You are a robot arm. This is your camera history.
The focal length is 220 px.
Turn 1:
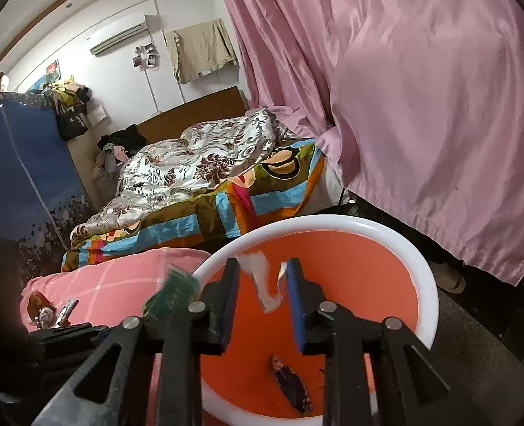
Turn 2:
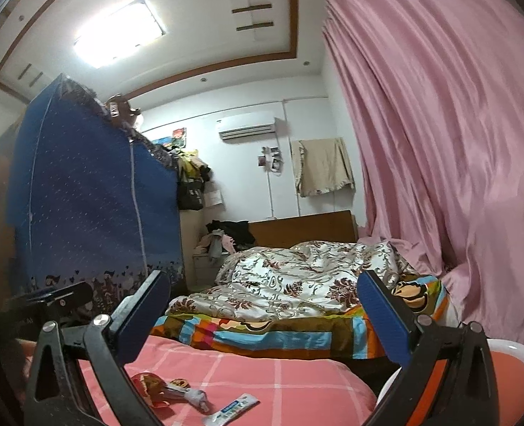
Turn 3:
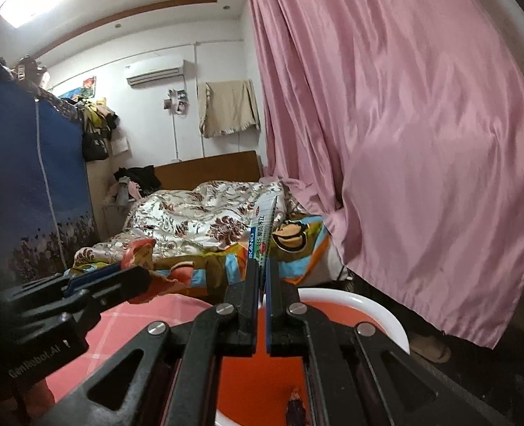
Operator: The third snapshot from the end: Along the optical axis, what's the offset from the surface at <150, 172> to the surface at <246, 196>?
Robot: About -45.1 cm.
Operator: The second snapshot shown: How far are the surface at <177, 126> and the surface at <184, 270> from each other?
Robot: About 240.6 cm.
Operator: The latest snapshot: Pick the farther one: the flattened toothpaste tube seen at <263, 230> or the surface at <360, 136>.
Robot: The surface at <360, 136>.
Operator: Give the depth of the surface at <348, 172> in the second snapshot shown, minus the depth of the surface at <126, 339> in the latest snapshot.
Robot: 239.0 cm.
